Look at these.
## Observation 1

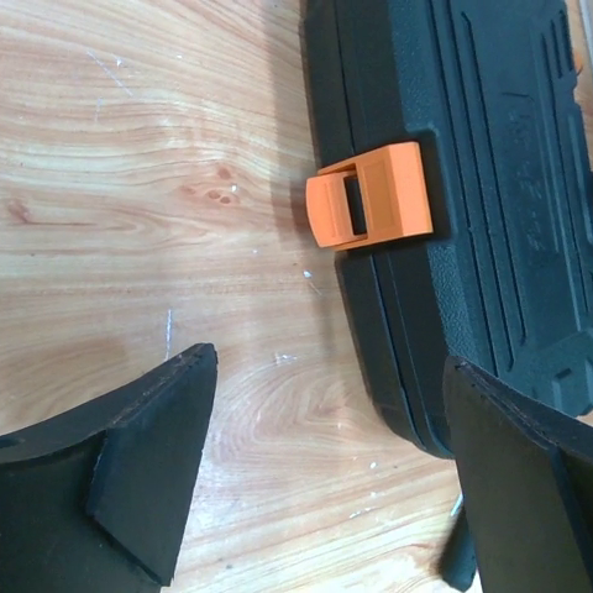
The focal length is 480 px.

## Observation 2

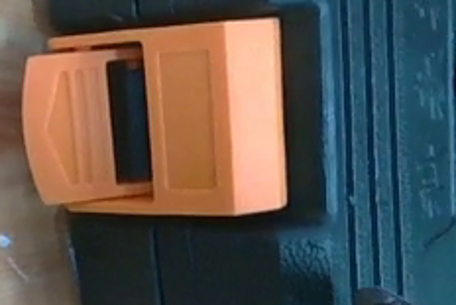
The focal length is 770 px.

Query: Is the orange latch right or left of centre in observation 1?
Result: Right.
